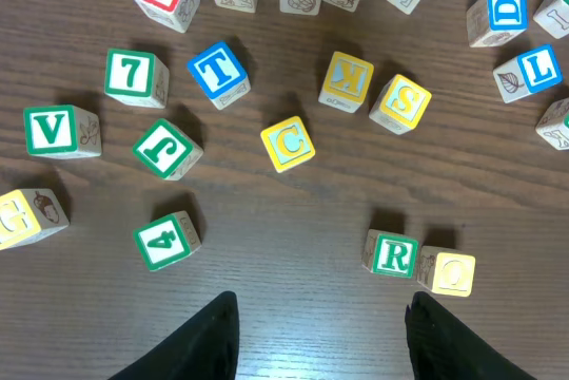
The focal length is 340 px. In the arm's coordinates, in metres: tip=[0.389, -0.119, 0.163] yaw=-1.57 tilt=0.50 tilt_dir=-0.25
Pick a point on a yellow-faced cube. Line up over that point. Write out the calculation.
Yellow-faced cube: pixel (289, 146)
Spot straight below the gripper: (289, 239)
Gap right in the image: about -0.002 m
Gap up in the image: about 0.067 m
Image right, in the arm's axes = (cos(yaw), sin(yaw)) = (cos(-1.57), sin(-1.57)) = (0.001, -1.000)
Image up, in the arm's axes = (-sin(yaw), cos(yaw)) = (1.000, 0.001)
Move = gap right * image right + gap up * image up = -0.002 * (0.001, -1.000) + 0.067 * (1.000, 0.001) = (0.067, 0.002) m
New position = tip + move = (0.389, -0.119) + (0.067, 0.002) = (0.456, -0.117) m
Length of the move = sqrt(0.067^2 + 0.002^2) = 0.067 m
Lined up to begin with (within 0.02 m)? 0.067 >= 0.02, so no
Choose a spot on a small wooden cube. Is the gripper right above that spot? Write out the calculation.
Small wooden cube: pixel (61, 126)
Spot straight below the gripper: (289, 239)
Gap right in the image: about -0.148 m
Gap up in the image: about 0.076 m
Image right, in the arm's axes = (cos(yaw), sin(yaw)) = (cos(-1.57), sin(-1.57)) = (0.001, -1.000)
Image up, in the arm's axes = (-sin(yaw), cos(yaw)) = (1.000, 0.001)
Move = gap right * image right + gap up * image up = -0.148 * (0.001, -1.000) + 0.076 * (1.000, 0.001) = (0.076, 0.148) m
New position = tip + move = (0.389, -0.119) + (0.076, 0.148) = (0.465, 0.029) m
Length of the move = sqrt(0.076^2 + 0.148^2) = 0.166 m
Lined up (within 0.02 m)? 0.166 >= 0.02, so no
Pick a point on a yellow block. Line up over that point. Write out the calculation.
Yellow block: pixel (10, 225)
Spot straight below the gripper: (289, 239)
Gap right in the image: about -0.177 m
Gap up in the image: about 0.013 m
Image right, in the arm's axes = (cos(yaw), sin(yaw)) = (cos(-1.57), sin(-1.57)) = (0.001, -1.000)
Image up, in the arm's axes = (-sin(yaw), cos(yaw)) = (1.000, 0.001)
Move = gap right * image right + gap up * image up = -0.177 * (0.001, -1.000) + 0.013 * (1.000, 0.001) = (0.013, 0.177) m
New position = tip + move = (0.389, -0.119) + (0.013, 0.177) = (0.402, 0.058) m
Length of the move = sqrt(0.013^2 + 0.177^2) = 0.177 m
Lined up to begin with (within 0.02 m)? 0.177 >= 0.02, so no
